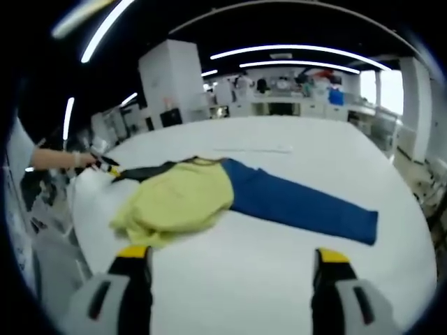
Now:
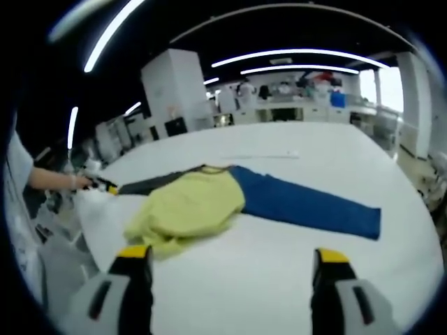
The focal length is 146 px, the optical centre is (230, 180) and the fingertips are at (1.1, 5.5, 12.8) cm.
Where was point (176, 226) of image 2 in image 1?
[160, 220]
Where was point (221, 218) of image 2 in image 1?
[208, 214]
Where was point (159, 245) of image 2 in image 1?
[142, 238]
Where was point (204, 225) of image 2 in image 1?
[189, 220]
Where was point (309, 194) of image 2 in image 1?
[302, 192]
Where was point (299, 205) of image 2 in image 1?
[291, 204]
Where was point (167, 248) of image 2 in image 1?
[150, 242]
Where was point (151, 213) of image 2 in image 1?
[135, 205]
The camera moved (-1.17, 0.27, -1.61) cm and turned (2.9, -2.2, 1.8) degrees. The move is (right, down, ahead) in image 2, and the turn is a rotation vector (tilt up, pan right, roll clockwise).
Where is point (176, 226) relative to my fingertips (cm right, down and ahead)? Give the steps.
Match in image 1: (160, 220)
Lens distortion: too large to triangulate
Depth ≈ 26.7 cm
Right of the camera ≈ -10.7 cm
Down from the camera ≈ 9.1 cm
From the fingertips = (right, down, depth) - fingertips = (-10.7, 9.1, 26.7) - (1.1, 5.5, 12.8) = (-11.8, 3.6, 13.9) cm
Between the fingers? no
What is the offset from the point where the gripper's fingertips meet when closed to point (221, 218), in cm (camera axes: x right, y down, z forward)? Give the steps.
Match in image 1: (208, 214)
Lens distortion: small
With the camera's turn undone = (208, 214) rotated by (-2.9, 2.2, -1.8) degrees = (215, 222)
Disparity in x = 215 - 221 = -6 px, too small to triangulate
Depth ≈ 28.7 cm
Right of the camera ≈ -1.7 cm
Down from the camera ≈ 7.7 cm
From the fingertips = (right, down, depth) - fingertips = (-1.7, 7.7, 28.7) - (1.1, 5.5, 12.8) = (-2.8, 2.2, 15.9) cm
Between the fingers? no
